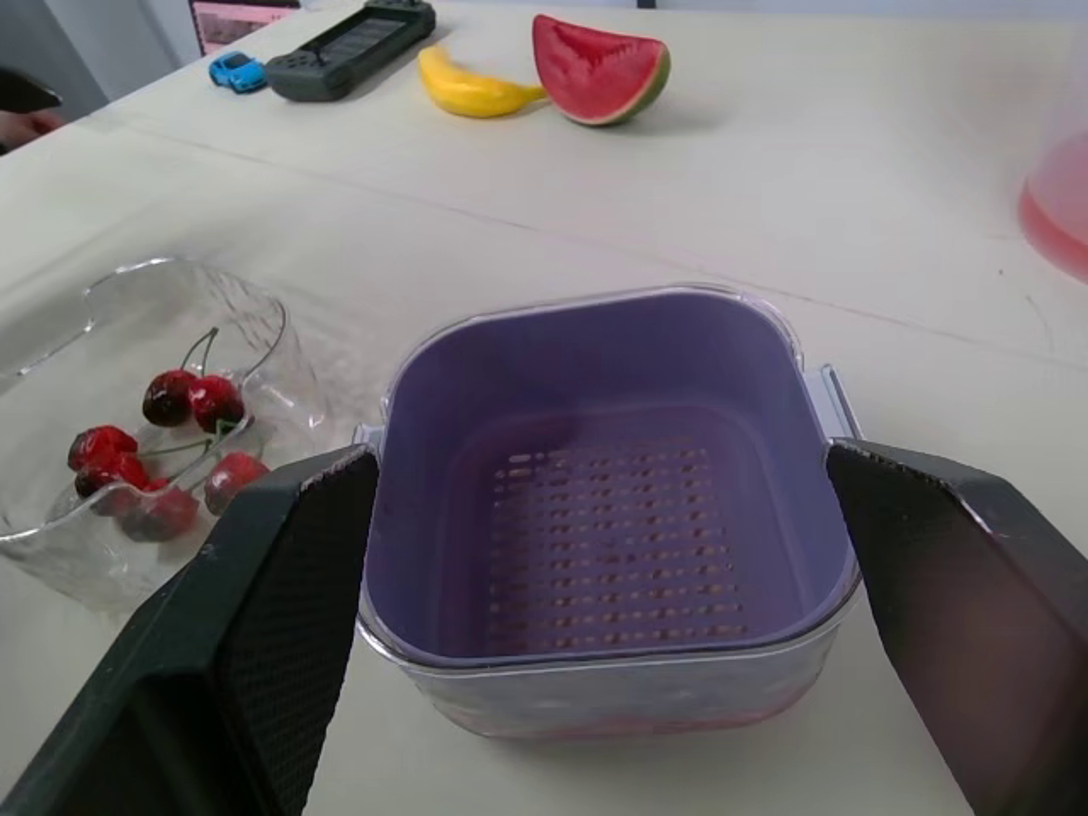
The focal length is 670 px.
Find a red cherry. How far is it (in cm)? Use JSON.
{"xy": [240, 468], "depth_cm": 33.4}
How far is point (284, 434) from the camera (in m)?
0.357
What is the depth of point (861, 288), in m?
0.350
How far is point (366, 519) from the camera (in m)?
0.094
